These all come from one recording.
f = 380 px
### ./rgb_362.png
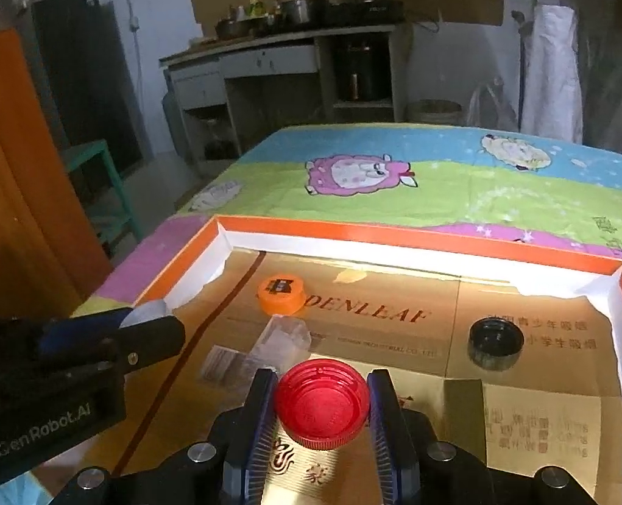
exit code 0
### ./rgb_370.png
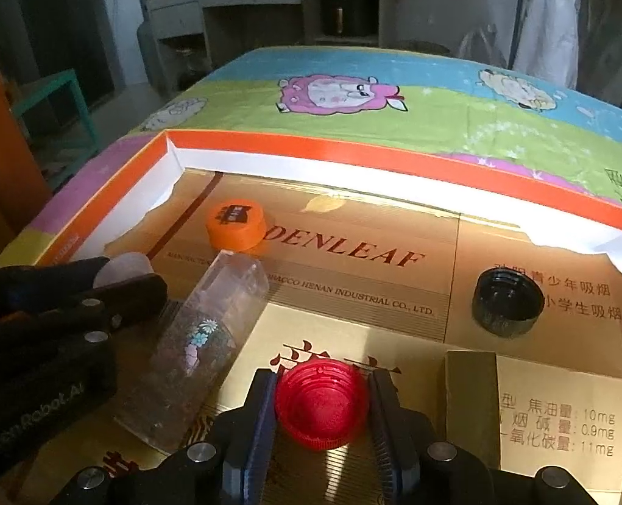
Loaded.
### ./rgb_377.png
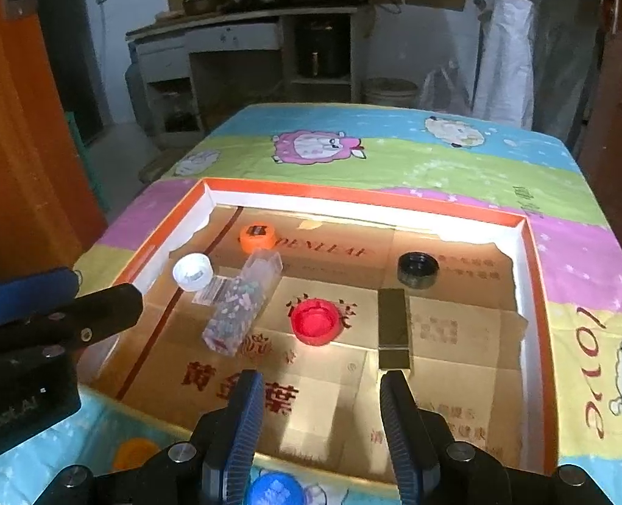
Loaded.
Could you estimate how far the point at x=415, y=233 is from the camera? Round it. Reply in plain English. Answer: Maybe 0.32 meters.
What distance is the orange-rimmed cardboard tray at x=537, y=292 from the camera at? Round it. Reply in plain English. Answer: The camera is 0.23 meters from the orange-rimmed cardboard tray at x=537, y=292.
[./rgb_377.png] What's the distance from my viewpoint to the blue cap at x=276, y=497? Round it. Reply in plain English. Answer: The depth is 0.16 meters.
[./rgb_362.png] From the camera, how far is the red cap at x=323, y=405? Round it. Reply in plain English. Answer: That's 0.12 meters.
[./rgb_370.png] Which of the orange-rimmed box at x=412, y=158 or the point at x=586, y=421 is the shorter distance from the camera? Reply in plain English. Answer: The closer one is the point at x=586, y=421.
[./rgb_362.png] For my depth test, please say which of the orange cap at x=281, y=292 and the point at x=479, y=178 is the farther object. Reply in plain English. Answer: The point at x=479, y=178 is deeper.
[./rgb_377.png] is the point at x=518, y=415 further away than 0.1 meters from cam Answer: Yes
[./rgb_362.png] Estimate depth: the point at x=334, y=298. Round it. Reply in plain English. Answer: I'd estimate 0.24 meters.
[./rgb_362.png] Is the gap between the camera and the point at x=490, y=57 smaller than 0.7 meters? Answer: No
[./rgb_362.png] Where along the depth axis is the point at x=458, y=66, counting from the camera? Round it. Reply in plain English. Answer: About 1.69 meters from the camera.
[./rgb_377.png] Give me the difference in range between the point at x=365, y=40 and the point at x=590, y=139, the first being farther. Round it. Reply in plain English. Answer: The point at x=365, y=40 is farther by 0.90 meters.
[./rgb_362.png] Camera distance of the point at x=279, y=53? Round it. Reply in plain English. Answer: Its depth is about 1.52 meters.
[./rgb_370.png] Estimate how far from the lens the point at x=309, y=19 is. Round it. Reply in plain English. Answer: 1.40 meters from the camera.
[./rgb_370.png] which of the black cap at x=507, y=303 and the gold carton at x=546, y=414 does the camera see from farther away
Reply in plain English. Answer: the black cap
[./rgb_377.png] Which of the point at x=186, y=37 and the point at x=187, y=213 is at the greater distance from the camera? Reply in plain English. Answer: The farther one is the point at x=186, y=37.
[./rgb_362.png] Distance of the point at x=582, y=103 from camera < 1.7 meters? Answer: Yes
